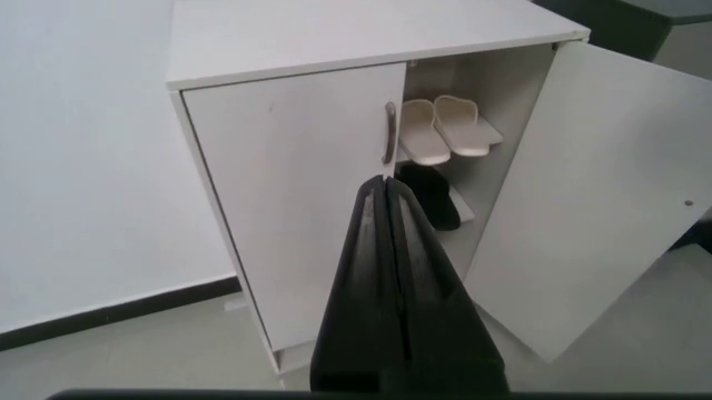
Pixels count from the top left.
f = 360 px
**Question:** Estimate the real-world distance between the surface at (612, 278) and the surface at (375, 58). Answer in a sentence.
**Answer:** The Euclidean distance from the surface at (612, 278) to the surface at (375, 58) measures 48.7 cm.

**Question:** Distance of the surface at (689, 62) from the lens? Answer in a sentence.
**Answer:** The surface at (689, 62) lies at roughly 54.7 cm from the camera.

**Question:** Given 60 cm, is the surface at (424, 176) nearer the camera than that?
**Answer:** no

